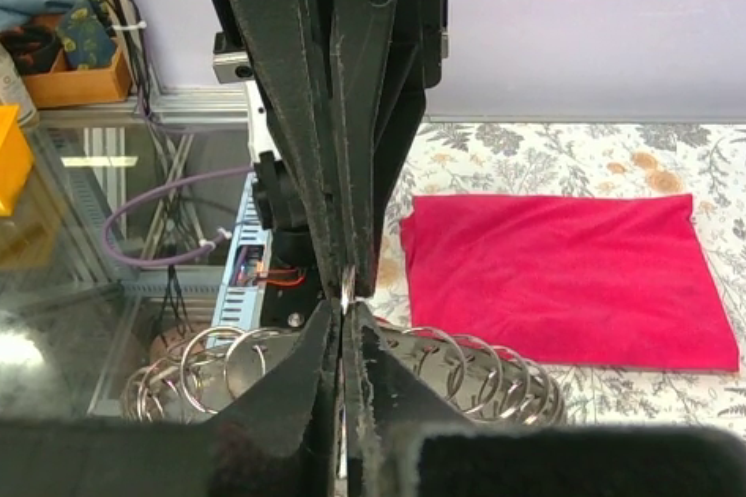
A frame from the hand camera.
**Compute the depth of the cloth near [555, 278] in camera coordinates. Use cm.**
60.3 cm

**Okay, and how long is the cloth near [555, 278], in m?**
0.297 m

